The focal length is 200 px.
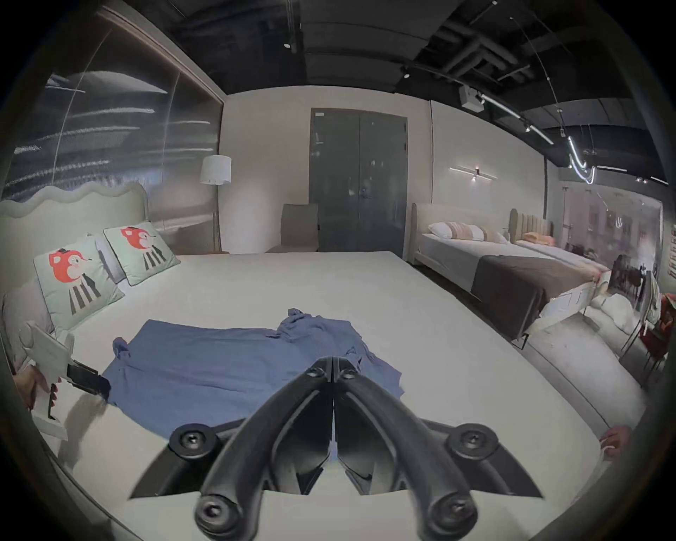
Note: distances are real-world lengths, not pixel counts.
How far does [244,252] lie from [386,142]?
2666mm

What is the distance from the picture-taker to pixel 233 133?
2.228 meters

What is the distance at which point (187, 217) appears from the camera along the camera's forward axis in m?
1.838

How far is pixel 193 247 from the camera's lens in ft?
6.603

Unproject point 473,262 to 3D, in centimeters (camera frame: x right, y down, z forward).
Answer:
(124.9, -8.4, 157.8)

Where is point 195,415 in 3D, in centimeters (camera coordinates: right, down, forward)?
(-23.2, 23.3, 21.3)

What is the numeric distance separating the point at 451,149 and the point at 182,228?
3.986m

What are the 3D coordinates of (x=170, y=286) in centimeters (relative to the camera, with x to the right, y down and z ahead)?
(-75.4, 6.7, 69.7)

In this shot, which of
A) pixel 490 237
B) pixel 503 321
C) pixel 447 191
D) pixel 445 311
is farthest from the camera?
pixel 447 191

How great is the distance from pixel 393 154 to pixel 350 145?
657mm

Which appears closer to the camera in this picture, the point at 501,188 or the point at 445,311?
the point at 445,311

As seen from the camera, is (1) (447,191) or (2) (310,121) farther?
(1) (447,191)

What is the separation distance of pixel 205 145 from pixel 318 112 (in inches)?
64.83

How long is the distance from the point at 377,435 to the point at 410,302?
63.0 centimetres

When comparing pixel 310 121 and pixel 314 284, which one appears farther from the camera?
pixel 310 121

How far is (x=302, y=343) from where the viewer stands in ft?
1.356

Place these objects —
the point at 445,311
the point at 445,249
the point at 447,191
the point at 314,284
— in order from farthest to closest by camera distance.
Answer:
the point at 447,191 > the point at 445,249 > the point at 314,284 > the point at 445,311

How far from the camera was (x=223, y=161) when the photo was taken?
5.735ft

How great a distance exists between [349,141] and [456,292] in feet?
7.914

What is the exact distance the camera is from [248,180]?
8.097 ft

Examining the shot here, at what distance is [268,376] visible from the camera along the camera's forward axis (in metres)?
0.327

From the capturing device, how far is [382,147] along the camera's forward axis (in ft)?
8.293

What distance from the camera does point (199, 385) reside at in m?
0.273
